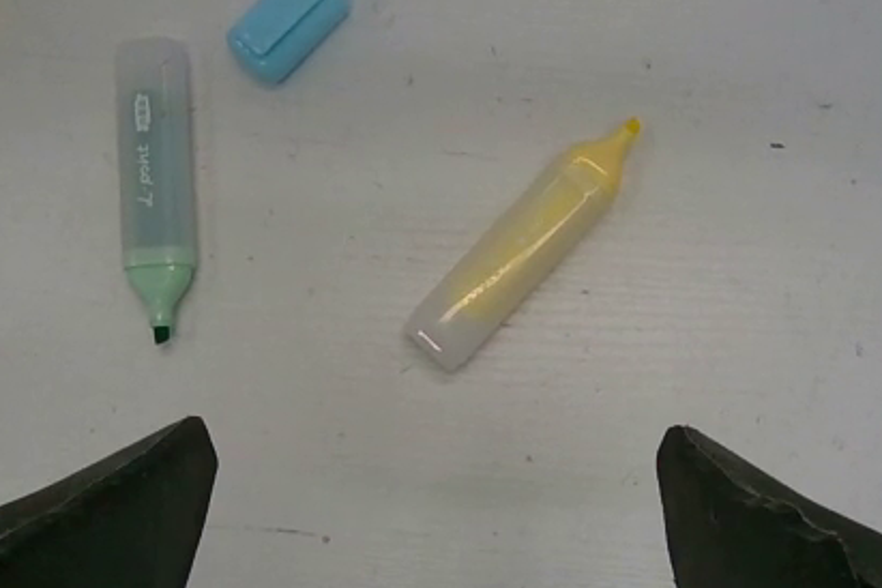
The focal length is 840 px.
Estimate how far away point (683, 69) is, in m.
0.29
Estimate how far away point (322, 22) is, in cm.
28.2
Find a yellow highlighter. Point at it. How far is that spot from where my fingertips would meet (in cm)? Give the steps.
Where the fingertips would meet: at (432, 445), depth ~ 14.9 cm
Yellow highlighter: at (533, 237), depth ~ 27.2 cm
Ahead = object depth - fingertip depth = 27.2 - 14.9 = 12.3 cm
Right of the fingertips ~ 2.7 cm
Down from the fingertips ~ -5.4 cm
Distance = sqrt(ahead**2 + right**2 + down**2) = sqrt(12.3**2 + 2.7**2 + (-5.4)**2) = 13.7 cm
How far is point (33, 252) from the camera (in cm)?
29.0
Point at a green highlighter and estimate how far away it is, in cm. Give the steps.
Position in the image: (151, 82)
Opposite edges: (150, 39), (164, 341)
Apparent span = sqrt((164 - 150)**2 + (341 - 39)**2) = 302 px
Real span ~ 10.3 cm
Distance from the camera = focal length * real span / apparent span = 840 * 10.3 / 302 = 28.6 cm
